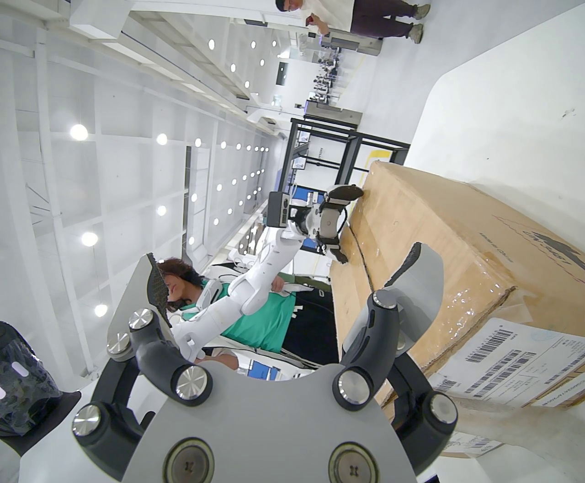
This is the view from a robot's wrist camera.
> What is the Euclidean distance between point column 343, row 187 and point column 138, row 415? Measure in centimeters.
53.2 cm.
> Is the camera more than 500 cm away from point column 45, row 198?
No.
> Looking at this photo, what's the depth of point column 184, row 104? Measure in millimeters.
4265 mm.
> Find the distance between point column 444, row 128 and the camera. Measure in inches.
16.7 in.
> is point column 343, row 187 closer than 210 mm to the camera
No.
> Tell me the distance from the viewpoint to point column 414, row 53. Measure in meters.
2.180 m.
